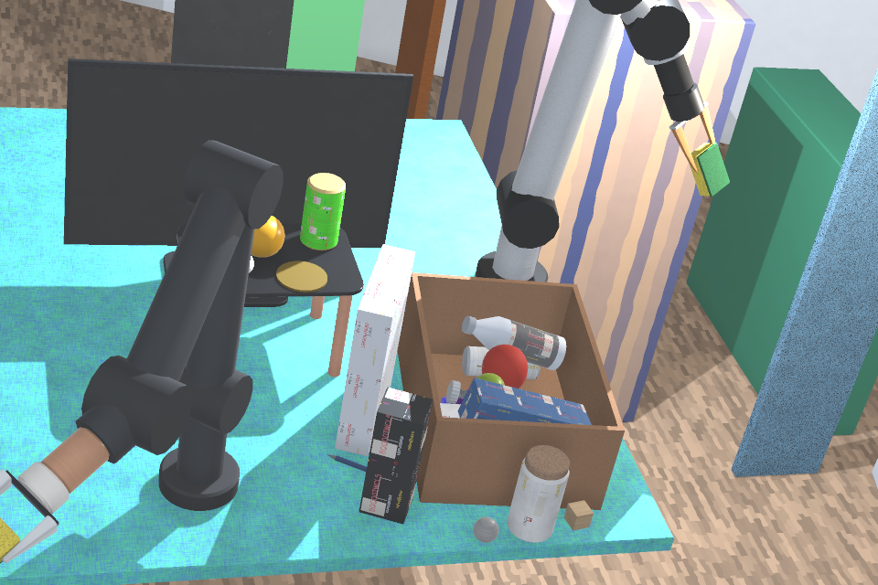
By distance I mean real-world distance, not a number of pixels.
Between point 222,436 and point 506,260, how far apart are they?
817 mm

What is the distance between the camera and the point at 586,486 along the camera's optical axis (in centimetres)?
236.3

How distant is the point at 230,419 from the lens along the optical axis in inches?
85.52

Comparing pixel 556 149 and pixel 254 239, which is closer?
pixel 254 239

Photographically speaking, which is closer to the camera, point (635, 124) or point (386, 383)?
point (386, 383)

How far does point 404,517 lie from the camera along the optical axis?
7.496 feet

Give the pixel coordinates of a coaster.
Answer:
[302,276]

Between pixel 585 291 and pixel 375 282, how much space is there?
1.56 meters

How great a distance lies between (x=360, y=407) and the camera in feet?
7.73

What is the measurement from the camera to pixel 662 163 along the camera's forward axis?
361.9cm

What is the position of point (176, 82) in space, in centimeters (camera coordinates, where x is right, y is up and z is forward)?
(-44.5, 35.5, 248.7)

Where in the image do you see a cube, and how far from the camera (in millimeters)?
(578, 515), 2332 millimeters

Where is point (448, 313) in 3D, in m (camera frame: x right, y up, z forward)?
(0.017, -0.037, 2.618)

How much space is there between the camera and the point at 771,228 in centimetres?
424.8

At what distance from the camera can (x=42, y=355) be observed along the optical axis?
2.49 m

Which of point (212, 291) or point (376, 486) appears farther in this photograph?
point (376, 486)

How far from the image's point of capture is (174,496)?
223.3 centimetres

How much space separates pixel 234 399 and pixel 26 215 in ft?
2.90

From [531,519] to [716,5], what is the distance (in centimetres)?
167.5
